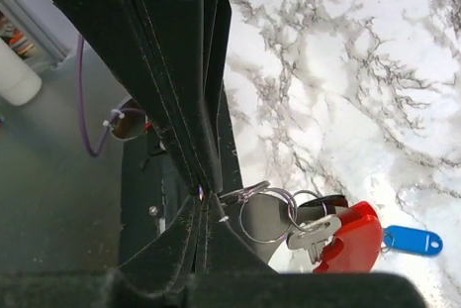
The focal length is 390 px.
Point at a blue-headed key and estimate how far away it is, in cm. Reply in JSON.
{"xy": [413, 241], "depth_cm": 33.6}
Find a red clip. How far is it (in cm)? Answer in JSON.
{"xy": [350, 234], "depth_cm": 16.9}
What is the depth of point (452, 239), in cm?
32.9
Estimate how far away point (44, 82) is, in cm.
77.7
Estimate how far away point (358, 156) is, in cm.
41.0
